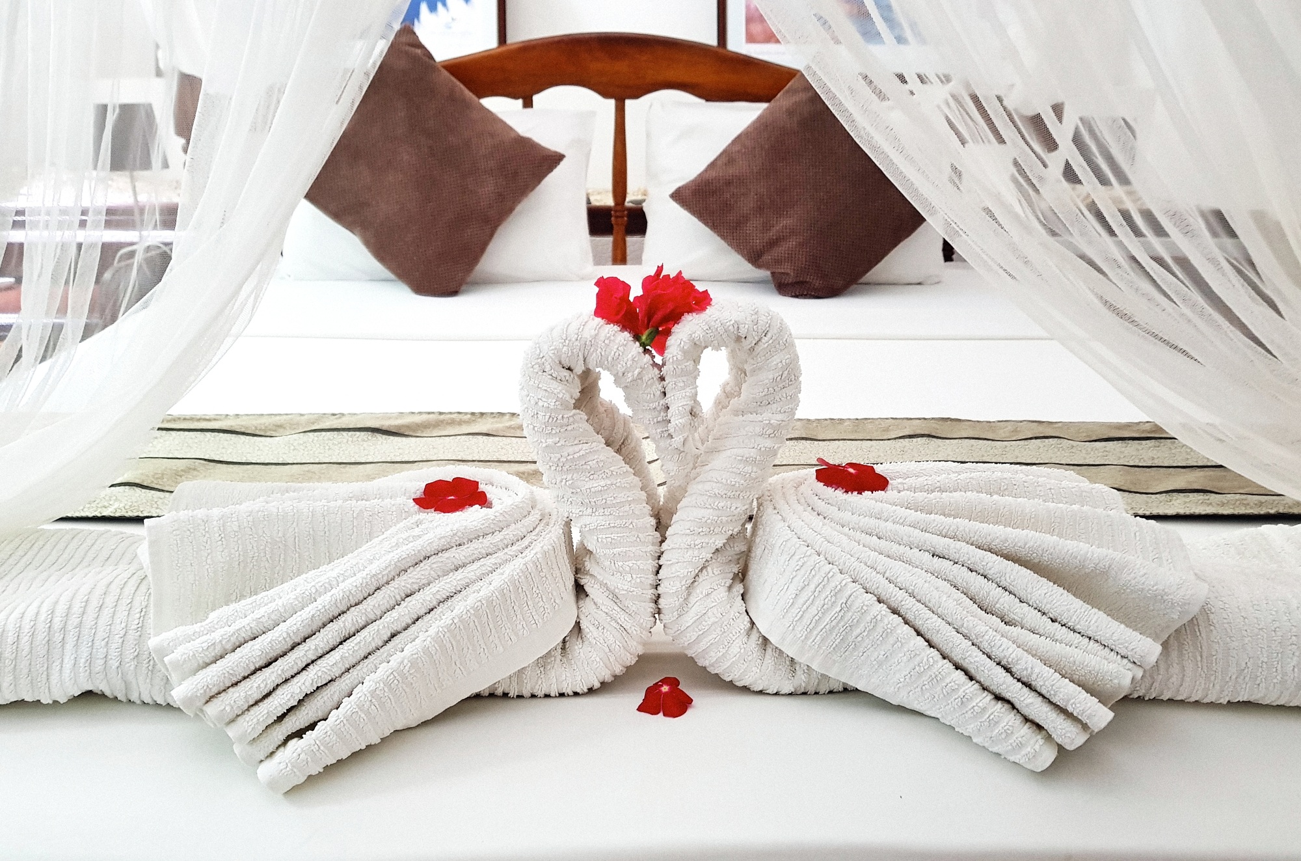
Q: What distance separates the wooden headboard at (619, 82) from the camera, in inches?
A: Maybe 148.2 inches.
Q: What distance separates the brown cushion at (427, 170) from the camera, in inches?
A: Maybe 132.2 inches.
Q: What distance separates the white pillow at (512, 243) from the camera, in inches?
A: Maybe 136.4 inches.
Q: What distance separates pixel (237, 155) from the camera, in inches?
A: Maybe 78.1 inches.
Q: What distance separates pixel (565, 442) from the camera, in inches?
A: Maybe 78.2 inches.
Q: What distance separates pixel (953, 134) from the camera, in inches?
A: Maybe 79.2 inches.
